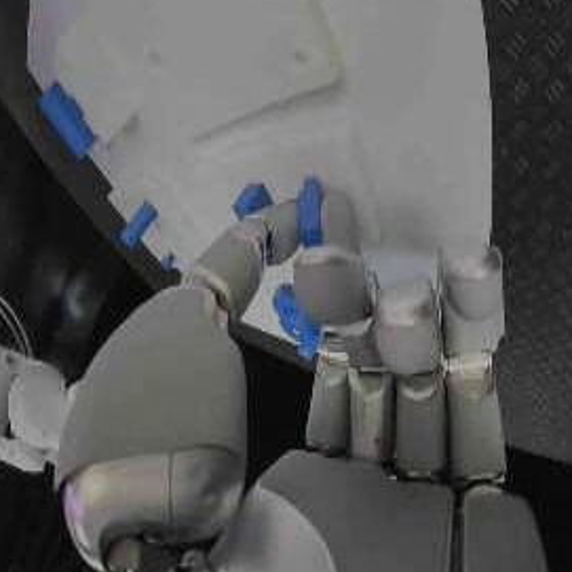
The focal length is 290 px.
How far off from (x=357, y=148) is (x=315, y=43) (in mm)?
38

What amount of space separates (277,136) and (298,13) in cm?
5.2

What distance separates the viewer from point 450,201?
0.102 meters

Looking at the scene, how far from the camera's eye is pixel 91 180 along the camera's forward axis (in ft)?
1.204

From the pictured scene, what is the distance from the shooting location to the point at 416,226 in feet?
0.393

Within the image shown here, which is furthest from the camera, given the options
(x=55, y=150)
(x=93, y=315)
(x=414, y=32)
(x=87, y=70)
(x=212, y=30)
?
(x=93, y=315)

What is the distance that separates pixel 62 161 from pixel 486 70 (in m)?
0.557

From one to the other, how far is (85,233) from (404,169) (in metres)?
0.666

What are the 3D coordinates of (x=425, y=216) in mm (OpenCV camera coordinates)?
(60, -24, 114)

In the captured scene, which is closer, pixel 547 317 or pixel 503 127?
pixel 503 127

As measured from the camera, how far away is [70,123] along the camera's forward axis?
18.8 centimetres

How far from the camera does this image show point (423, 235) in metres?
0.121

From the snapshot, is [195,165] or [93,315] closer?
[195,165]

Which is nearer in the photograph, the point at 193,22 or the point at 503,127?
the point at 503,127

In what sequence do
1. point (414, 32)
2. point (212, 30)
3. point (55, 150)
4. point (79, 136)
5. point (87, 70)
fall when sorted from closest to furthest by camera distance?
point (414, 32), point (212, 30), point (87, 70), point (79, 136), point (55, 150)

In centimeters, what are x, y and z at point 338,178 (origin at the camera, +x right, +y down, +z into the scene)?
(2.2, -3.7, 11.7)

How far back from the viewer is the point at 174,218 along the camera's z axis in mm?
241

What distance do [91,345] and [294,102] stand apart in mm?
718

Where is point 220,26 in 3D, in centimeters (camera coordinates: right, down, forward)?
(-2.6, -8.1, 9.3)

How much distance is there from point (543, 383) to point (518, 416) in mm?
61

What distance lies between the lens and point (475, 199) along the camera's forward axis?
0.310ft

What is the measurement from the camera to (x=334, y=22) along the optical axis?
0.264ft

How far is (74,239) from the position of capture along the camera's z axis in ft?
1.749
